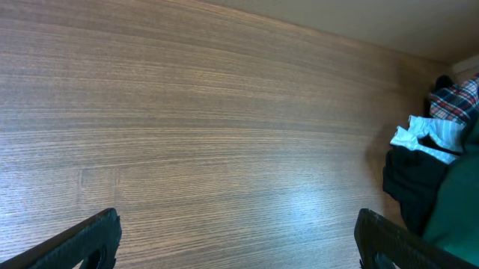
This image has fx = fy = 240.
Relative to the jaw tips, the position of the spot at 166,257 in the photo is lower.
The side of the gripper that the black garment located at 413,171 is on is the right.
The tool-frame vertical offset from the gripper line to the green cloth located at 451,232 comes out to 22.8 cm down.
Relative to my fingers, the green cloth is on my right.
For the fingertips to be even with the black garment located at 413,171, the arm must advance 28.2 cm.
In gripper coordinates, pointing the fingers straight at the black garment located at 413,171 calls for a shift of 30.6 cm right and 17.1 cm down.
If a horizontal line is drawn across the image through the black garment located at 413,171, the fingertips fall below it.
